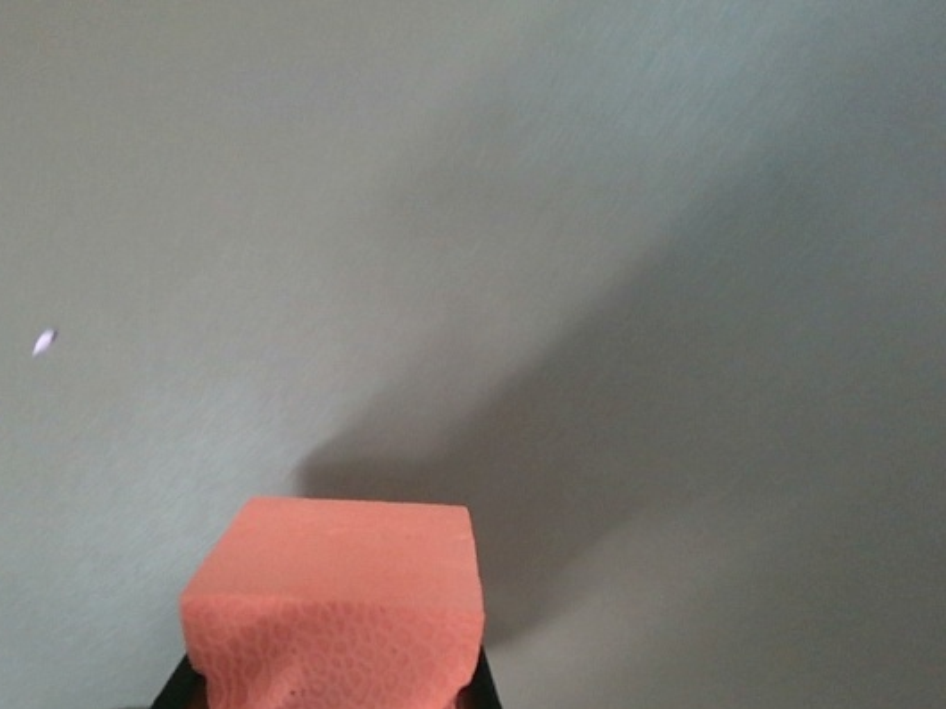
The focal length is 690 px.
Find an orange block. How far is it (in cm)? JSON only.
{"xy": [332, 617], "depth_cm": 13.0}
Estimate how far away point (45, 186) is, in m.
0.210
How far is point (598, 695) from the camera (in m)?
0.220
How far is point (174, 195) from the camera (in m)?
0.207
